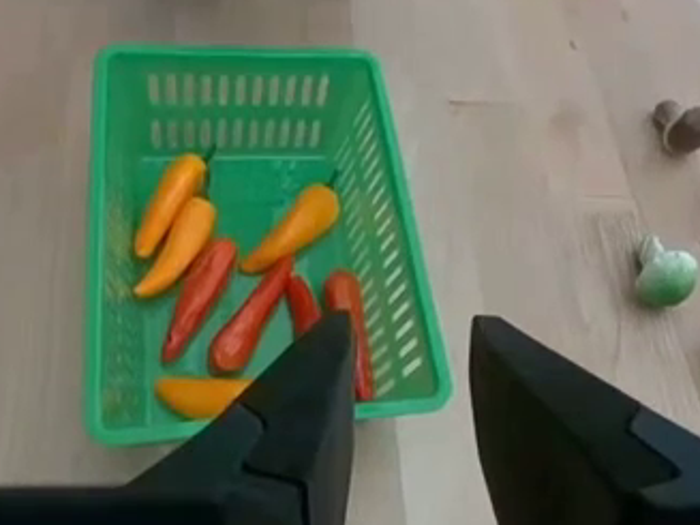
Please tell me the depth of pixel (653, 361) as seen from the camera. Roughly is fine. -> roughly 0.31 meters
What depth would a depth sensor at the camera report for pixel (686, 67)? Roughly is fine. -> roughly 0.41 meters
So how far away from us is pixel (324, 140) in this picture? Roughly is fine. -> roughly 0.32 meters
i need the depth for pixel (660, 335)
Roughly is fine. -> roughly 0.32 meters
the camera and pixel (476, 260) less than 0.15 meters apart? -> nope
Report the depth value at pixel (405, 386). Roughly is fine. -> roughly 0.25 meters
